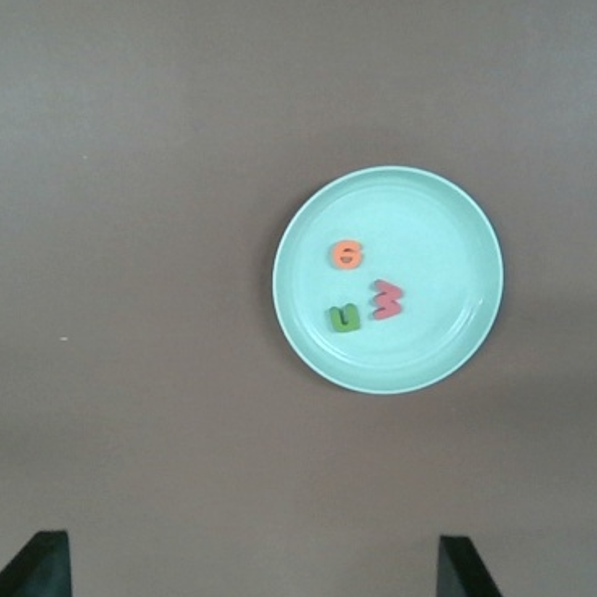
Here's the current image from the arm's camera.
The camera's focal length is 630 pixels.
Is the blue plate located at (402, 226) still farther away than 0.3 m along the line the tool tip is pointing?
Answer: Yes
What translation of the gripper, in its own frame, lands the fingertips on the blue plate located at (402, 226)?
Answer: 10.3 cm to the right / 9.8 cm up / 39.5 cm forward
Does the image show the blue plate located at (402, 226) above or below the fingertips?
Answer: Above
